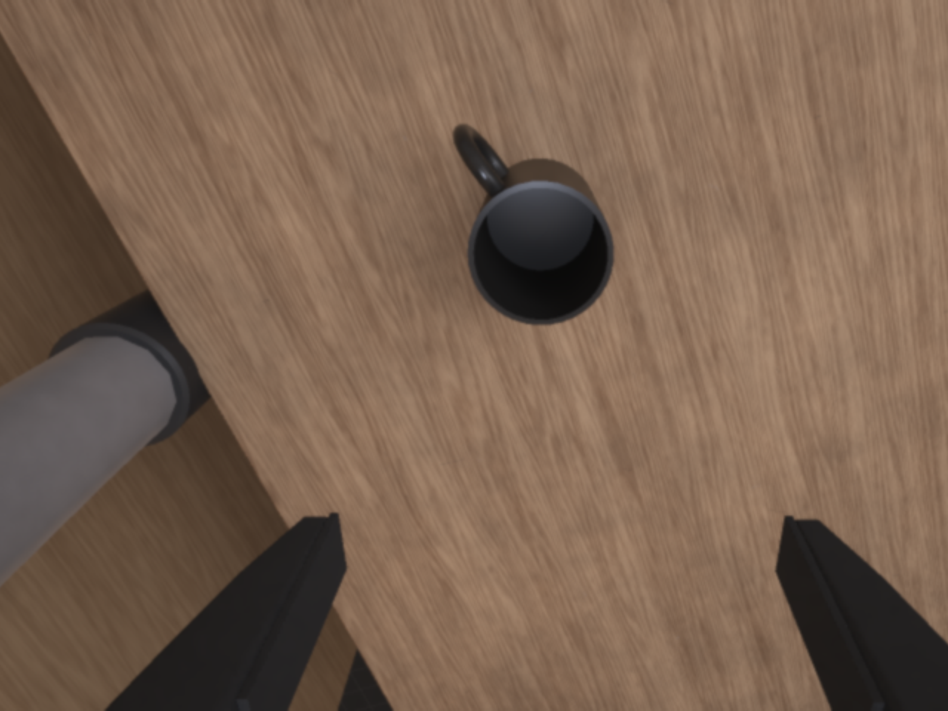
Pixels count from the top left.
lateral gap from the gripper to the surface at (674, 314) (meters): right 0.075
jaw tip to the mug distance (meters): 0.321
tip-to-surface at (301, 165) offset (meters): left 0.160; up 0.023; forward 0.320
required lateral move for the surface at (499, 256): left
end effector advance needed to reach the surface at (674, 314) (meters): 0.325
